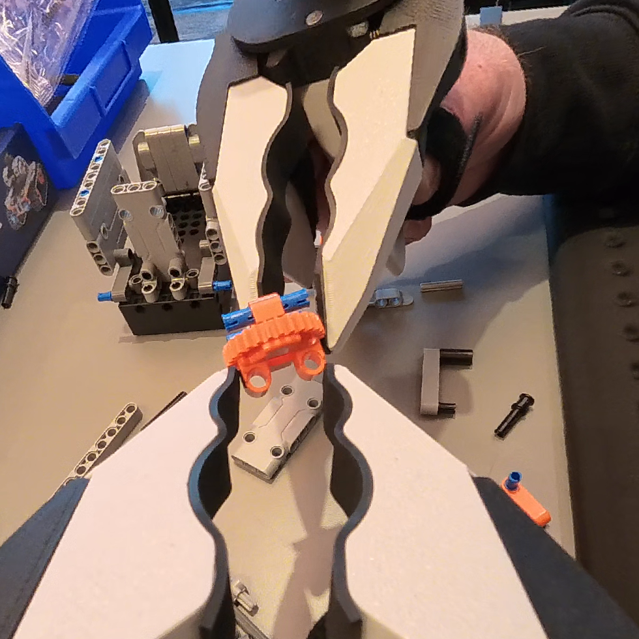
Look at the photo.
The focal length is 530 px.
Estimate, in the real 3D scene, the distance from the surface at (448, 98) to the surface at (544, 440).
approximately 5.8 in
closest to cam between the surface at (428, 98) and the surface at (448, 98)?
the surface at (428, 98)
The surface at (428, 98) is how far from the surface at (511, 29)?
approximately 5.6 in
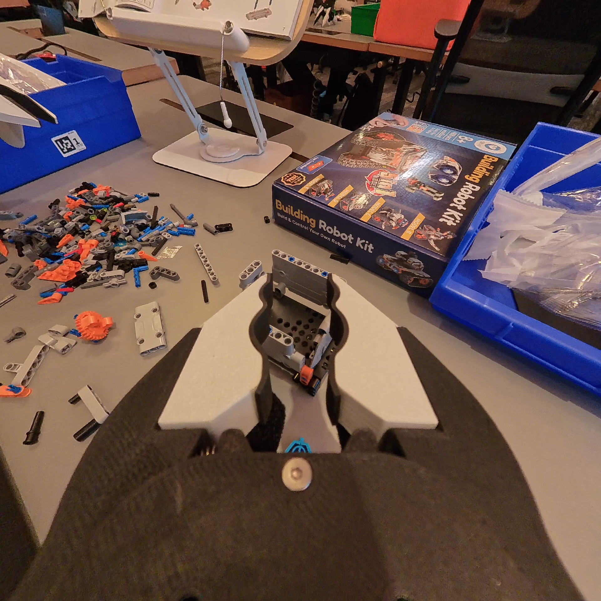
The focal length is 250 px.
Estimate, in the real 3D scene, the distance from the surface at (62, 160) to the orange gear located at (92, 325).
approximately 15.7 in
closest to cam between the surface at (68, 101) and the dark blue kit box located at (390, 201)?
the dark blue kit box located at (390, 201)
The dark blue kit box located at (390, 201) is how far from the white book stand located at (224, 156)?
approximately 12.9 in
